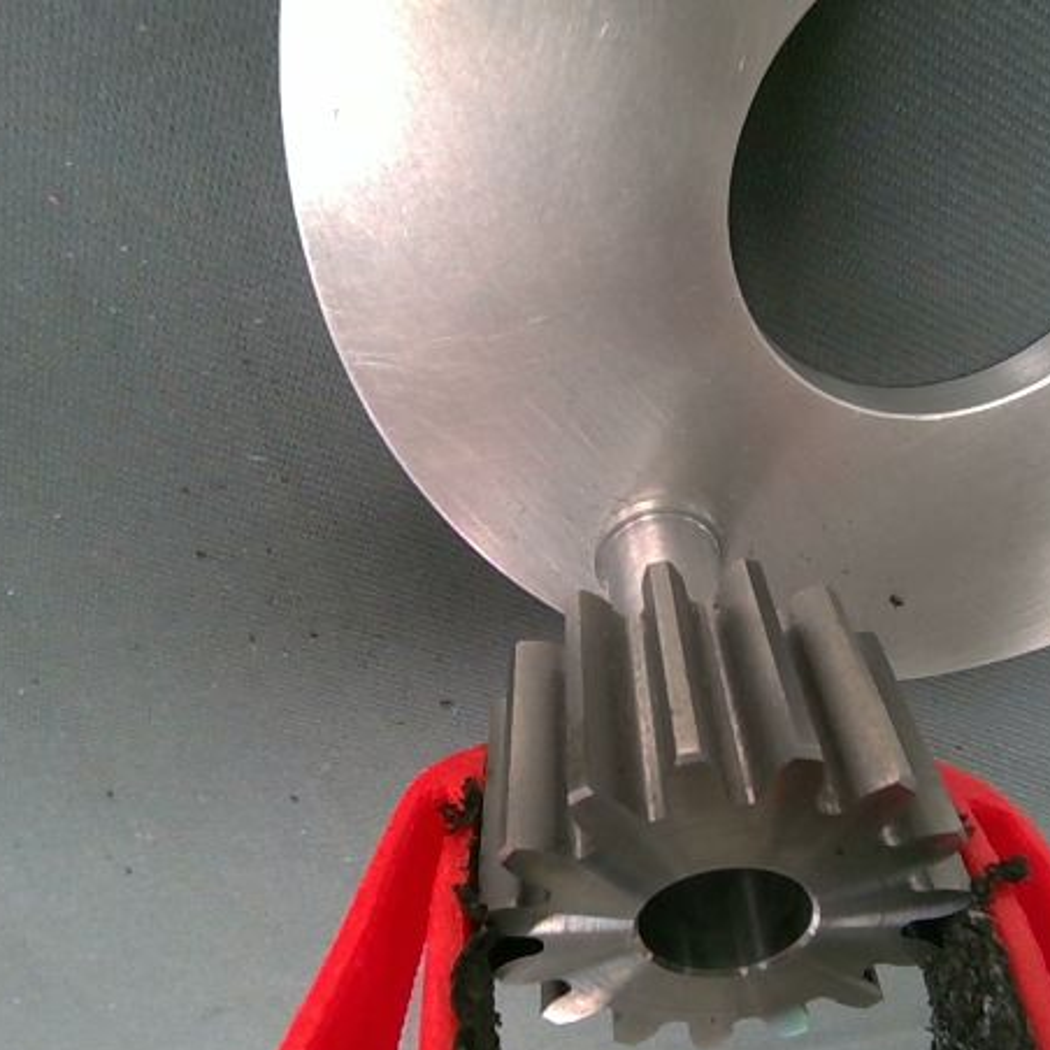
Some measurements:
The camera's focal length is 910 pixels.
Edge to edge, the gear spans 0.04m.
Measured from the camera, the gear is 0.07m away.
